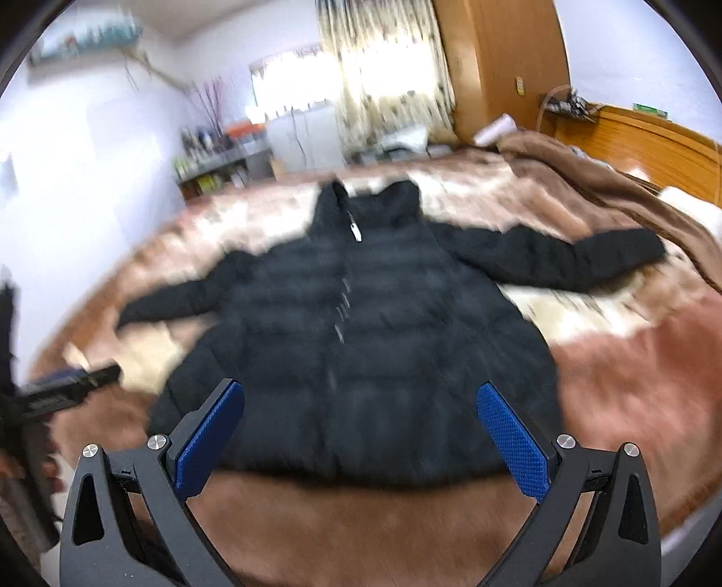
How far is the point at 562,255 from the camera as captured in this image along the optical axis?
406 mm

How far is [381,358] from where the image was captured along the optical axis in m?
0.312

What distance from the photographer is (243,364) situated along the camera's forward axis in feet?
1.128

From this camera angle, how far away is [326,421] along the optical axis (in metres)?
0.251

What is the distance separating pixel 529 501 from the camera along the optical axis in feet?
0.518

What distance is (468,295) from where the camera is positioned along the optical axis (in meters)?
0.375

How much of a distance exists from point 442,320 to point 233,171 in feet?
7.009

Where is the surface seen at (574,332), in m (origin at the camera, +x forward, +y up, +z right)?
(0.301, -0.039, 0.298)

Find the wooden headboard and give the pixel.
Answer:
[654, 131]

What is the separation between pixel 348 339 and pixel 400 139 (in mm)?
1796

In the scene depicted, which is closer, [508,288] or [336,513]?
[336,513]

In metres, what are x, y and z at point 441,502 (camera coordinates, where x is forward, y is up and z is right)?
(0.186, -0.169, 0.070)

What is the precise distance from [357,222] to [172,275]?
543 mm

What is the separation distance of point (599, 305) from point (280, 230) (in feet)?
2.604

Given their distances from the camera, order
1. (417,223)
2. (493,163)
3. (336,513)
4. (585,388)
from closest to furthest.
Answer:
(336,513)
(585,388)
(417,223)
(493,163)

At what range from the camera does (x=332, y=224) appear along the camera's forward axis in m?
0.634

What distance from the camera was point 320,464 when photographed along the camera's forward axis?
0.206 m

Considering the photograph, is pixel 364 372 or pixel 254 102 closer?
pixel 364 372

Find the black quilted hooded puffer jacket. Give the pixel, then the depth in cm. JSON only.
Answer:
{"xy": [361, 352], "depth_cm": 32.6}
